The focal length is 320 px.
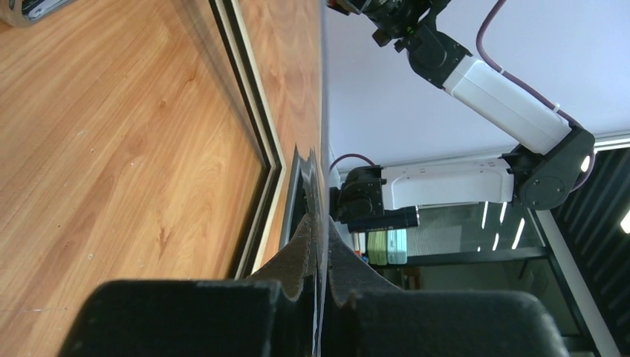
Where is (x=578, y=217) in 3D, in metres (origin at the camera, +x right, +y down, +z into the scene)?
(2.840, 0.393, 3.502)

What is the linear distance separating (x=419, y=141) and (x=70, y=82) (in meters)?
0.79

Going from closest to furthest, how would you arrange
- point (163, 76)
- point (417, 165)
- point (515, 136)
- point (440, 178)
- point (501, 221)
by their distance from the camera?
point (163, 76)
point (515, 136)
point (440, 178)
point (417, 165)
point (501, 221)

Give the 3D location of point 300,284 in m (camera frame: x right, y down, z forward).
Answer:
(-0.005, 0.023, 0.072)

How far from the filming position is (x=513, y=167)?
0.48 m

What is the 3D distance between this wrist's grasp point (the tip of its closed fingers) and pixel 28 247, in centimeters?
14.7

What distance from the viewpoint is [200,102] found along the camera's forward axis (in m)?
0.32

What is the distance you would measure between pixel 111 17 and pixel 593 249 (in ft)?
13.98

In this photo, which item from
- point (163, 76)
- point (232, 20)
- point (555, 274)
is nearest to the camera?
point (163, 76)

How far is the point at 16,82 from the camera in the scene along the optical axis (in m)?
0.16

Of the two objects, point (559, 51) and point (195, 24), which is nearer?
point (195, 24)

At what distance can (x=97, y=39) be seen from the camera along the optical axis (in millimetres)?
214

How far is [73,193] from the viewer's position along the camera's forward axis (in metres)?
0.18

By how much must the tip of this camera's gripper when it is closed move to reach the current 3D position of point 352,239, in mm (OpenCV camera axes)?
(101, 164, 859)

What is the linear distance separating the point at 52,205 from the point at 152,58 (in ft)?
0.47

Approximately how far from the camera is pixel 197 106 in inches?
12.40

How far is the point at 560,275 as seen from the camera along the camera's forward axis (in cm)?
347.6

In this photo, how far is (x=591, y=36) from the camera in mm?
626

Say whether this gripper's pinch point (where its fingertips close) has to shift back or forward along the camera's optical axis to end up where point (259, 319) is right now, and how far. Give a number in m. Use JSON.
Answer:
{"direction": "back", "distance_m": 0.118}

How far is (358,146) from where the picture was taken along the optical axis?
0.89m

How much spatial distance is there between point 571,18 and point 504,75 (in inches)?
13.19

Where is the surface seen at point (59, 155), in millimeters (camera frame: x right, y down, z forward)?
(-148, -15, 180)

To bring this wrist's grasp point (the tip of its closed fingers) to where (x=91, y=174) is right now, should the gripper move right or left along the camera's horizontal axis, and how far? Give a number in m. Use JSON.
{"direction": "left", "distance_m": 0.141}

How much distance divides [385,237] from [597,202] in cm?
216.6

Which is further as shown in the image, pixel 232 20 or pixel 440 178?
pixel 440 178

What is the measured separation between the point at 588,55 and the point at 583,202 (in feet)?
11.81
